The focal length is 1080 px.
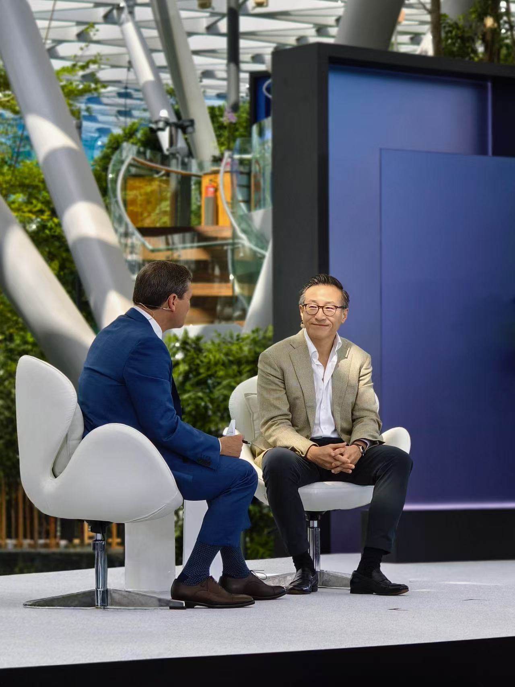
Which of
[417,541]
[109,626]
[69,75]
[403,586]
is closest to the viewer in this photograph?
[109,626]

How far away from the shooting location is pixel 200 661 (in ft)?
8.45

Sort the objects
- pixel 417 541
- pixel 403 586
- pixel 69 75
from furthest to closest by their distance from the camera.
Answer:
pixel 69 75 > pixel 417 541 > pixel 403 586

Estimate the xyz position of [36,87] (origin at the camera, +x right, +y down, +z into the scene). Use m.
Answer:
(-1.86, -2.14, 9.04)

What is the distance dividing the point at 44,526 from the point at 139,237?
3.88 metres

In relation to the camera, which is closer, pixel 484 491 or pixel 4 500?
pixel 484 491

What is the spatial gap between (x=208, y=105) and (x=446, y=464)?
78.7ft

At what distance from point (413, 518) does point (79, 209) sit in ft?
15.0

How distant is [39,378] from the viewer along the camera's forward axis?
3.61m

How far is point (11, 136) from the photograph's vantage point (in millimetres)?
20750

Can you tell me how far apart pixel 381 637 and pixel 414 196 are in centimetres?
347

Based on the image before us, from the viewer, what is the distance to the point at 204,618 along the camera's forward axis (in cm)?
340

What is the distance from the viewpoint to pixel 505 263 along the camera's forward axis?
6.11 meters

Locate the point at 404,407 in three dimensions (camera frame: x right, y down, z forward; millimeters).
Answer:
(797, 347, 5863)

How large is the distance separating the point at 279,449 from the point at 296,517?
29 centimetres

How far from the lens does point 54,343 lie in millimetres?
8805

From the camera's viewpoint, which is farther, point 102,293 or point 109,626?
point 102,293

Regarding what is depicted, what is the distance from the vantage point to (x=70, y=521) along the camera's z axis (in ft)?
44.7

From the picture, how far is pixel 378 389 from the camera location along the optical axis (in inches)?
231

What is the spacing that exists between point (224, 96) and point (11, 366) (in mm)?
18884

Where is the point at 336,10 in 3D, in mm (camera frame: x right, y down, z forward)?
(1953, -8233, 26641)

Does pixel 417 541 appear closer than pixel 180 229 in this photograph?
Yes

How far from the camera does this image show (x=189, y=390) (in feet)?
24.7
